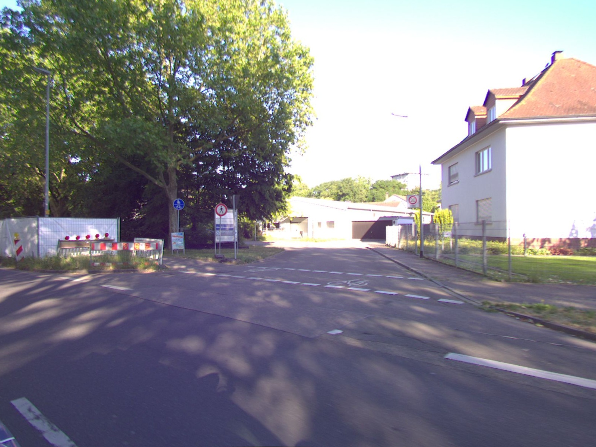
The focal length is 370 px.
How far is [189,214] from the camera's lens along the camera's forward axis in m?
24.7

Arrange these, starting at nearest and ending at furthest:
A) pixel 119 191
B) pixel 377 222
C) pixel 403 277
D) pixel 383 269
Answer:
1. pixel 403 277
2. pixel 383 269
3. pixel 119 191
4. pixel 377 222

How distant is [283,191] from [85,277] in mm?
16609

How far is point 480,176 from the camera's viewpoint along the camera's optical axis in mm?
24426

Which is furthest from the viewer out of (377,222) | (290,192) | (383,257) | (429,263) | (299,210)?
(299,210)

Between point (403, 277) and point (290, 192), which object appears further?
point (290, 192)

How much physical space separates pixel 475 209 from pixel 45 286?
960 inches

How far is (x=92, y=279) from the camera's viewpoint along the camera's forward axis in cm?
1067

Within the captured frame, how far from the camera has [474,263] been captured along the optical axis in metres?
13.8

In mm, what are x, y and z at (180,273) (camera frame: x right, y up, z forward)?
(-3986, -1650, 12294)

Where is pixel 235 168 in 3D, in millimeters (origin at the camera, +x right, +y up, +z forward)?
(-4283, 3701, 25274)

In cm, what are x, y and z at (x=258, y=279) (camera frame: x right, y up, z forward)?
(-114, -156, 1062)

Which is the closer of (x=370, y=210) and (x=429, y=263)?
(x=429, y=263)

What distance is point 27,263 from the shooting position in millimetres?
14340

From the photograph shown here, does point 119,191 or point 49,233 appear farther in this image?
point 119,191

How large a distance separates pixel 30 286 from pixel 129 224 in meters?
20.7

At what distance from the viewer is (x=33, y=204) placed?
40.7 meters

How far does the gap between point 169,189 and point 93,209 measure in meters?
10.2

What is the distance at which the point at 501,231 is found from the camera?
21.5m

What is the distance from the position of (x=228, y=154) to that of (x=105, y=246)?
12017 mm

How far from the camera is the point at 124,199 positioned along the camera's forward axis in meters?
29.0

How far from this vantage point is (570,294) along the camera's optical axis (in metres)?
7.74

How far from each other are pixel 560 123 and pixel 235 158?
1847 cm
